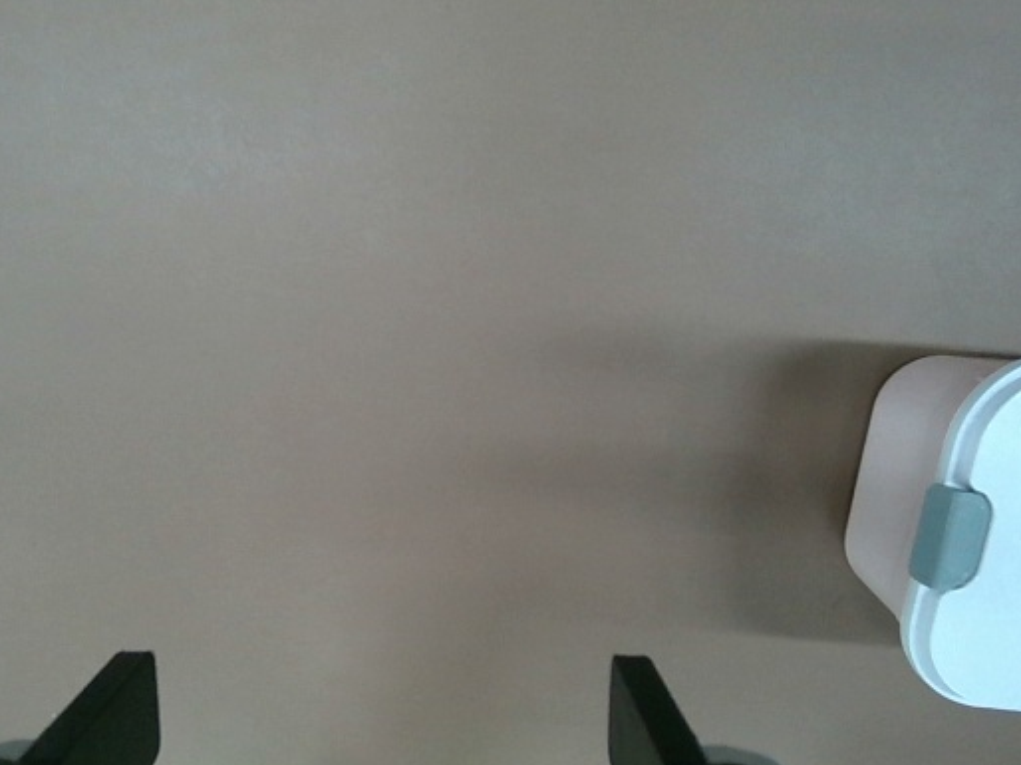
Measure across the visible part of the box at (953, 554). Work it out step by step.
Physical size ~ 22.9 cm
Edge pixels: (953, 358), (953, 698)
Apparent size = 698 - 358 = 340 px
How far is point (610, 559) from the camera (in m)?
0.64
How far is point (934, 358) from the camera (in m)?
0.57
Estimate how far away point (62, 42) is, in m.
0.56
